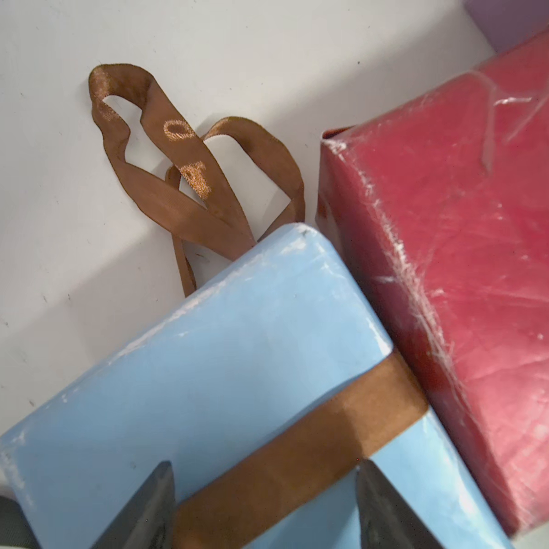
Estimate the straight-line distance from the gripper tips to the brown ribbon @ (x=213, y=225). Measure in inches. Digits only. 4.4
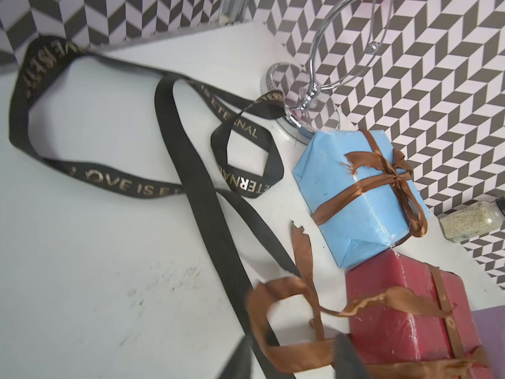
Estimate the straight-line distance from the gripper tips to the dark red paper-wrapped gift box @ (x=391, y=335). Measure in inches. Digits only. 6.7
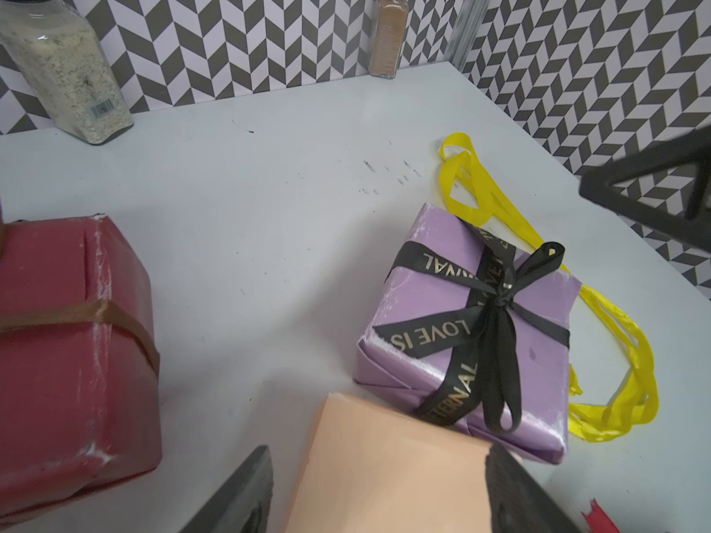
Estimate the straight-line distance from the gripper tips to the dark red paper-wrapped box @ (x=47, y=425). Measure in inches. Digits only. 5.4
